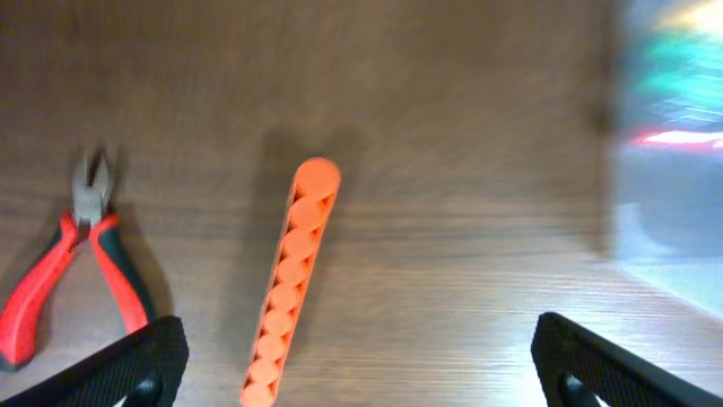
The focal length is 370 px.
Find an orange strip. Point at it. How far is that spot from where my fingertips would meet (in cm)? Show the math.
Where the fingertips would meet: at (359, 334), depth ≈ 9.5 cm
Orange strip: at (318, 179), depth ≈ 16.1 cm
Ahead = object depth - fingertip depth = 16.1 - 9.5 = 6.6 cm
Right of the fingertips ≈ -1.9 cm
Down from the fingertips ≈ -4.5 cm
Distance = √(ahead² + right² + down²) = √(6.6² + (-1.9)² + (-4.5)²) = 8.2 cm
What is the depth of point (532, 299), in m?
0.197
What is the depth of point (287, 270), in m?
0.165
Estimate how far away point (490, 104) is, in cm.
18.4
